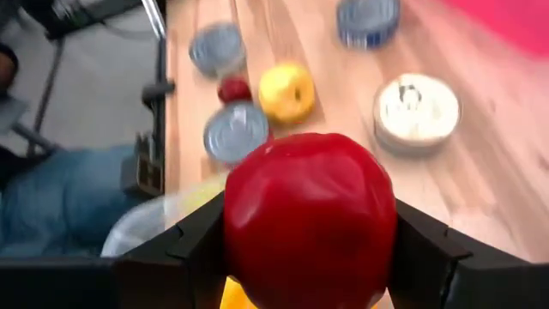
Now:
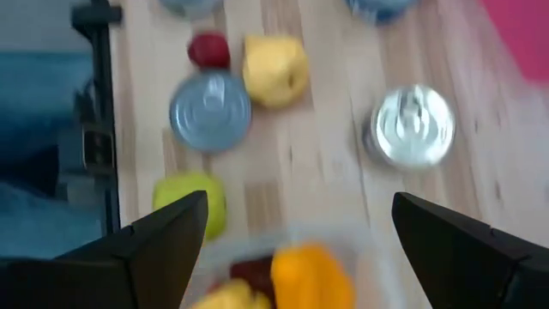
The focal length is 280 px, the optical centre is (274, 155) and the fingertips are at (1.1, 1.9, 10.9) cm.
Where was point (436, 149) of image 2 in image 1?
[445, 123]
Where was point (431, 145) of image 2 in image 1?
[439, 119]
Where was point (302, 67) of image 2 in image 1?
[306, 84]
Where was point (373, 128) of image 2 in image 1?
[379, 119]
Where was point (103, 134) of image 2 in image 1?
[155, 166]
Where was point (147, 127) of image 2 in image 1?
[189, 159]
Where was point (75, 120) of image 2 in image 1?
[135, 153]
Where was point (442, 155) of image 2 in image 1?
[454, 127]
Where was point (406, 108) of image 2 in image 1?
[405, 95]
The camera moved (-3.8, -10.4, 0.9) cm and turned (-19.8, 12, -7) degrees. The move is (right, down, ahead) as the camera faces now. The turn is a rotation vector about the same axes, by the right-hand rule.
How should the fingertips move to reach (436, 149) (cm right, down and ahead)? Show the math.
Match in image 1: (445, 123)
Lens distortion: small
Without the rotation = (445, 123) rotated by (19.8, -12, 7) degrees = (392, 44)
Shift in y = 44 − 149 = -105 px
Pixels from centre = 44 − 155 = -111 px
Depth = (focal length × move down − pixels from centre × move ahead) / shift = (280 × (-10.4) − (-111) × 0.9) / (-105) = (-2912 − (-99.9)) / (-105) = -2812.1 / (-105) = 26.8 cm
Right of the camera = (x − centre x) × depth / focal length = (436 − 274) × 26.8 / 280 = 15.5 cm
Down from the camera = (y − centre y) × depth / focal length = (149 − 155) × 26.8 / 280 = -0.6 cm
From the fingertips = (right, down, depth) − fingertips = (15.5, -0.6, 26.8) − (1.1, 1.9, 10.9) = (14.4, -2.5, 15.9) cm
Would the fingertips close on that exact spot? no
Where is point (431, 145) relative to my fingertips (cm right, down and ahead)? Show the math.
Match in image 1: (439, 119)
Lens distortion: small
Without the rotation = (439, 119) rotated by (19.8, -12, 7) degrees = (388, 39)
Shift in y = 39 − 145 = -106 px
Pixels from centre = 39 − 155 = -116 px
Depth = (focal length × move down − pixels from centre × move ahead) / shift = (280 × (-10.4) − (-116) × 0.9) / (-106) = (-2912 − (-104.4)) / (-106) = -2807.6 / (-106) = 26.5 cm
Right of the camera = (x − centre x) × depth / focal length = (431 − 274) × 26.5 / 280 = 14.9 cm
Down from the camera = (y − centre y) × depth / focal length = (145 − 155) × 26.5 / 280 = -0.9 cm
From the fingertips = (right, down, depth) − fingertips = (14.9, -0.9, 26.5) − (1.1, 1.9, 10.9) = (13.8, -2.8, 15.6) cm
Would the fingertips close on that exact spot? no
